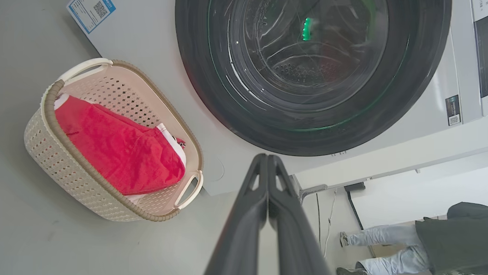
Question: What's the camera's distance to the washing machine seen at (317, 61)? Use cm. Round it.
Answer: ~46 cm

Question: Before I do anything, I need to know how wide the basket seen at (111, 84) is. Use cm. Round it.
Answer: ~28 cm

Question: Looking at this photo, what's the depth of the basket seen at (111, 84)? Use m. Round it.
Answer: ~0.41 m

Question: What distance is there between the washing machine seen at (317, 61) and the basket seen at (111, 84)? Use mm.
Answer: ~398 mm

